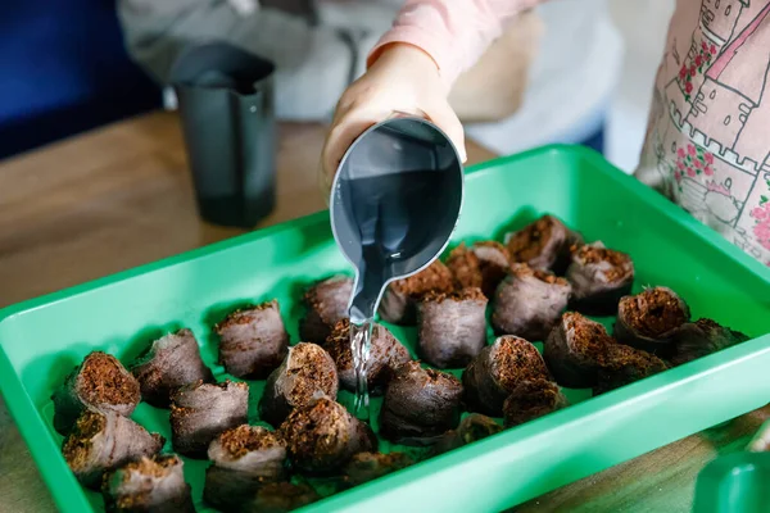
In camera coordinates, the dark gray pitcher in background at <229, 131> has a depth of 917 millimetres.
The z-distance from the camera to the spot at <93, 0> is 1252 millimetres.
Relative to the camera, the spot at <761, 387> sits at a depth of 768 millimetres.
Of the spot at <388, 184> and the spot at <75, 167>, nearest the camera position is the spot at <388, 184>.
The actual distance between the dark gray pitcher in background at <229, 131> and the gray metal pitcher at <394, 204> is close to 171 millimetres.
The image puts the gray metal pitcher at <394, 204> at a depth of 800 millimetres.
